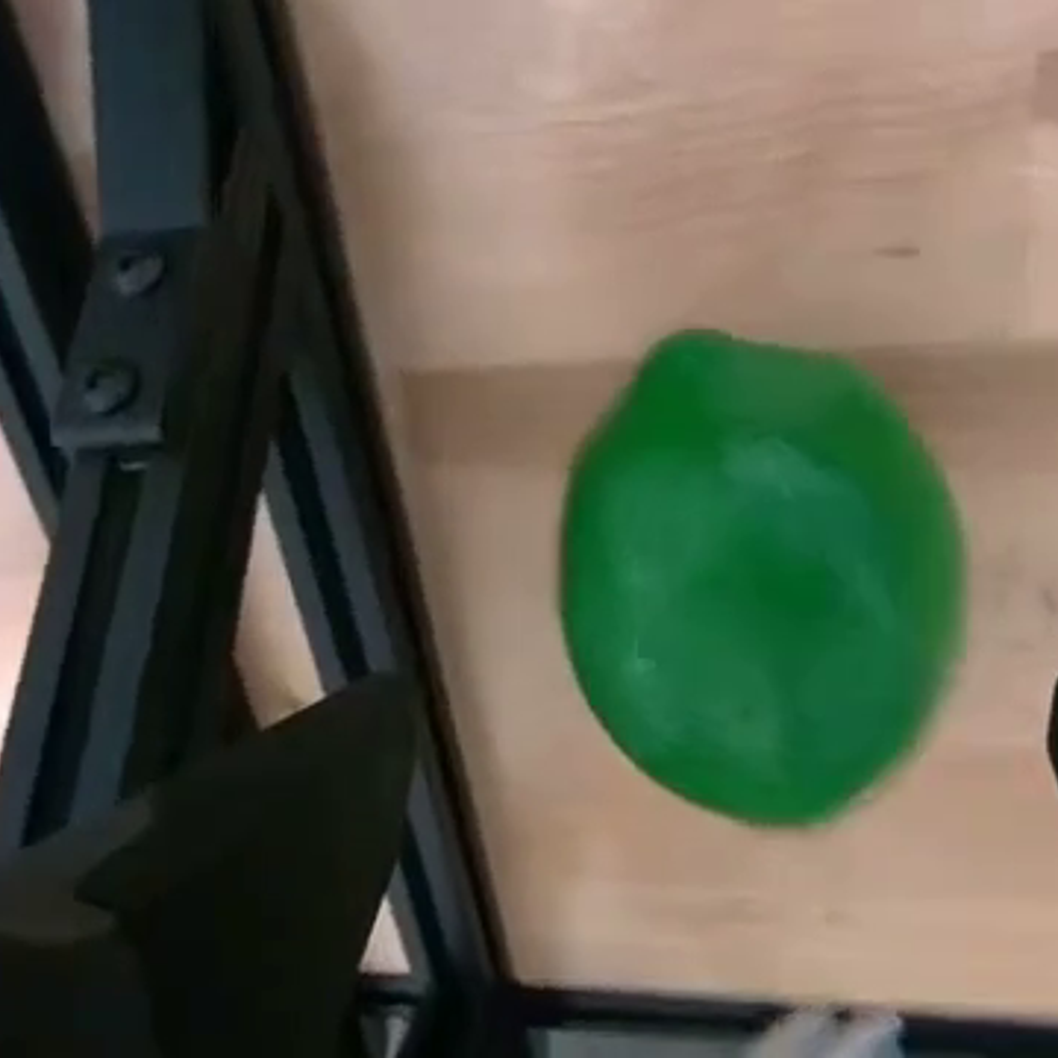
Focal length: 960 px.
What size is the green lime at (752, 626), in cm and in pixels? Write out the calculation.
Physical span ≈ 7.8 cm
Opposite edges: (715, 813), (808, 352)
Span in the image = √((808 - 715)² + (813 - 352)²) = 470 px
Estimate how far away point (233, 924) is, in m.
0.068
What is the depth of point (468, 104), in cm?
16.8
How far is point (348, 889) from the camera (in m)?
0.086
